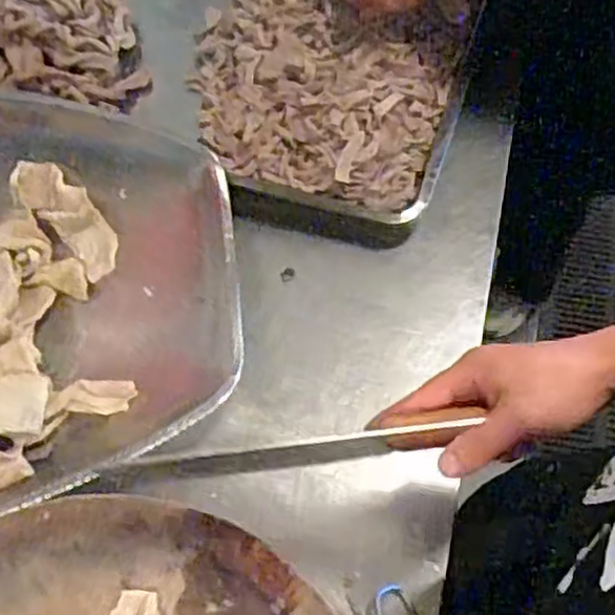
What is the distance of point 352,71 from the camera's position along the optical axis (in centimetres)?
74.2

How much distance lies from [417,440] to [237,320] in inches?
10.31

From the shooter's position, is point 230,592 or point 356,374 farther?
point 356,374

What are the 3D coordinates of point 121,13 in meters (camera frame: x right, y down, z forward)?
(-0.202, -0.329, 0.862)

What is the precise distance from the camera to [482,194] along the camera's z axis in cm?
73.5

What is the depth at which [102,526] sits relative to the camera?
0.560 m

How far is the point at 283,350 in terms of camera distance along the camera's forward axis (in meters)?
0.686

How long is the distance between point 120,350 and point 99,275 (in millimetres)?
80

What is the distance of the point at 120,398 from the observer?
659 mm

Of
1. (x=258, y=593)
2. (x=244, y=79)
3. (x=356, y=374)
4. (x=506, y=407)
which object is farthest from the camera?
(x=244, y=79)

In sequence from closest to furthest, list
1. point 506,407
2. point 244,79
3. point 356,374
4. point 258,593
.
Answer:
point 506,407 < point 258,593 < point 356,374 < point 244,79

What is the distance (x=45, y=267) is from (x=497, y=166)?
451 millimetres

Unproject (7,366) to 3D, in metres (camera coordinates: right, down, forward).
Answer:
(-0.235, 0.048, 0.630)

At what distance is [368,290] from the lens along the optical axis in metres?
0.716

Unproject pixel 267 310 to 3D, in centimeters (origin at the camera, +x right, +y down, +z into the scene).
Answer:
(-3.4, 0.3, 70.4)

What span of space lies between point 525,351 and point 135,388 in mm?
363

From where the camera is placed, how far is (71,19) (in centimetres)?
82.4

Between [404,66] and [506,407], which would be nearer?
[506,407]

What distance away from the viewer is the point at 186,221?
72.0 centimetres

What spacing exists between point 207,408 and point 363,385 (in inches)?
5.64

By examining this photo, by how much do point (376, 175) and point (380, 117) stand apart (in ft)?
0.198

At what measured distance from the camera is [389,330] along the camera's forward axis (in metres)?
0.690

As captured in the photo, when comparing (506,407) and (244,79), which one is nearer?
(506,407)
